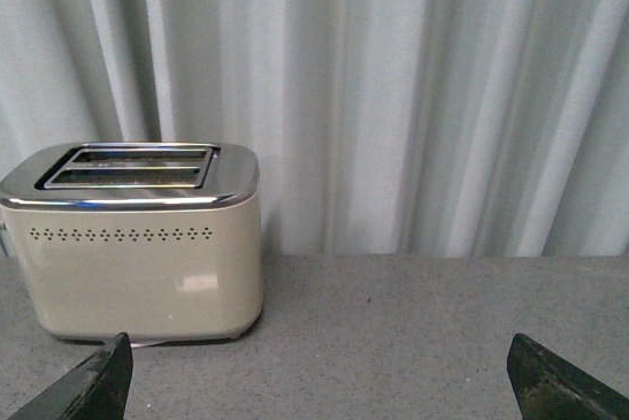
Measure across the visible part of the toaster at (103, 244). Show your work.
Actual size ~ 24.2 cm
Endpoints: (12, 244), (260, 244)
Size in pixels = 260 - 12 = 248 px
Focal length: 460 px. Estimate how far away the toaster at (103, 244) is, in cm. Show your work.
Depth = focal length * actual size / size in pixels = 460 * 24.2 / 248 = 44.9 cm
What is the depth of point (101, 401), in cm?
8.3
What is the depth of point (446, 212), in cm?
66.8
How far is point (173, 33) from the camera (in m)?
0.533
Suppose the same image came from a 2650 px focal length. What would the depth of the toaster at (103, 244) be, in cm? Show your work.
Depth = focal length * actual size / size in pixels = 2650 * 24.2 / 248 = 258.6 cm
